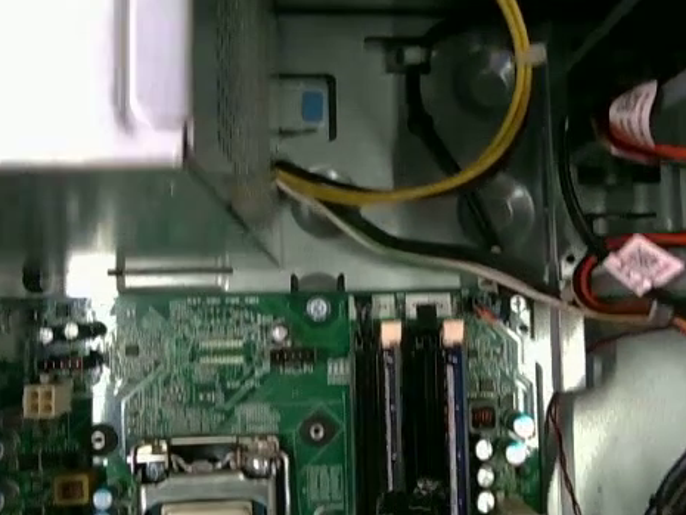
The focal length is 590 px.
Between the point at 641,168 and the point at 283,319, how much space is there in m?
0.149

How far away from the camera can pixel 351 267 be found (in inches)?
8.65

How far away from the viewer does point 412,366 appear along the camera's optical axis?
0.653 feet

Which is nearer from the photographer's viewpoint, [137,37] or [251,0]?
[137,37]

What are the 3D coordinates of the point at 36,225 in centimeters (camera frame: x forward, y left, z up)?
(11.1, 5.7, 0.6)

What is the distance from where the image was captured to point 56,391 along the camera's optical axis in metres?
0.192

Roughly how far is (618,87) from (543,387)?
4.36 inches

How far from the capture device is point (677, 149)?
149 millimetres

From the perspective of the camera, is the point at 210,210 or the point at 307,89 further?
the point at 307,89

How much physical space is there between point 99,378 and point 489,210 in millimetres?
154

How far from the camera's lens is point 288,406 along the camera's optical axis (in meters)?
0.205

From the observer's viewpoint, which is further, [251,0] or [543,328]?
[543,328]

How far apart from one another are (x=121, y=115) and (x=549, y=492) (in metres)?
0.210

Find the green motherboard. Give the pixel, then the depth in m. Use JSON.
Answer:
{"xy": [226, 368], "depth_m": 0.205}

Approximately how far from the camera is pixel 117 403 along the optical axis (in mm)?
203

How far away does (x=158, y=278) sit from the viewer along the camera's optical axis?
211mm

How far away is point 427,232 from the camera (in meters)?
0.222

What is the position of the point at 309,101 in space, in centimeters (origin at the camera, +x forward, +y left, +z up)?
(22.7, 1.3, 5.9)
